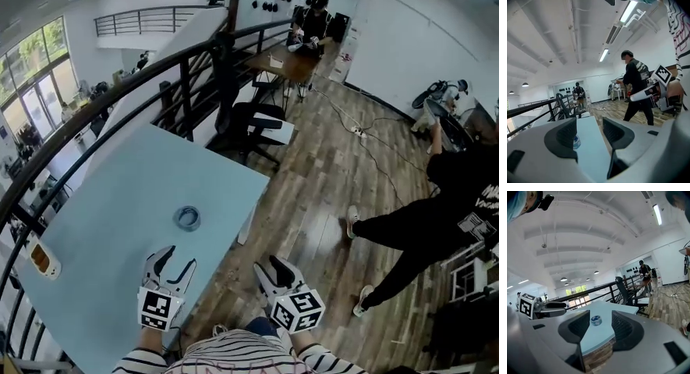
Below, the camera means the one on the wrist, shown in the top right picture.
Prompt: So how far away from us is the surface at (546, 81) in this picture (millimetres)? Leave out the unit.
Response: 3442

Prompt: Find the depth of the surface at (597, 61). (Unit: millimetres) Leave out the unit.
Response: 4522

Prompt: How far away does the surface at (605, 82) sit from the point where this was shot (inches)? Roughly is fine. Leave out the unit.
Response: 184

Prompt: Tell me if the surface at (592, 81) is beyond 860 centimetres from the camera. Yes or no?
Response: no

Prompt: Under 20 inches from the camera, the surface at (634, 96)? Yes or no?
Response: yes

